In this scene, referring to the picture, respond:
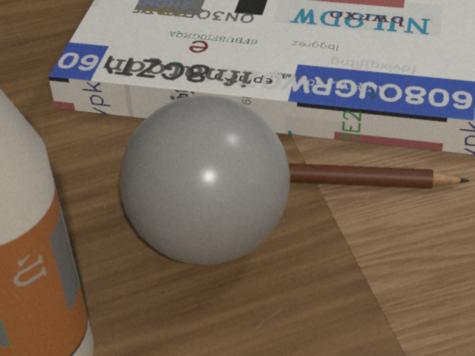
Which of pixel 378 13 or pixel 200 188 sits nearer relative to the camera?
pixel 200 188

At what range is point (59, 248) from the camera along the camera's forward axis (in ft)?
0.928

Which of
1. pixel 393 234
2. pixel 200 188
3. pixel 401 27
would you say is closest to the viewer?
pixel 200 188

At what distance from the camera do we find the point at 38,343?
0.295 m

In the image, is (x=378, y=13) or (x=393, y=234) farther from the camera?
(x=378, y=13)

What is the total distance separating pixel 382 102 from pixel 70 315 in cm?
17.5

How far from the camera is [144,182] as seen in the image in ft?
1.056

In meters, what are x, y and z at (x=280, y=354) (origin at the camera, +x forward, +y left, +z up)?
(0.327, -0.016, -0.065)

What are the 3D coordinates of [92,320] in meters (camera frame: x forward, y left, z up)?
(0.342, 0.056, -0.055)

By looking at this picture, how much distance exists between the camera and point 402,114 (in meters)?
0.393

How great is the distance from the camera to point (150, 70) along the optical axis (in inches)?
16.57

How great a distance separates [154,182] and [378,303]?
3.92 inches

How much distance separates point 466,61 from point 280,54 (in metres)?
0.088

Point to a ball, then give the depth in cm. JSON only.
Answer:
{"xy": [204, 179], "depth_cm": 31.4}

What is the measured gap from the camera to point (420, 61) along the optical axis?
41.8 cm

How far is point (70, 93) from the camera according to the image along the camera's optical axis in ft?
1.400

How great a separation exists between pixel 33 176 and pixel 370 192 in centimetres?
17.4

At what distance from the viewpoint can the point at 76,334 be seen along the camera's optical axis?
30.9 centimetres
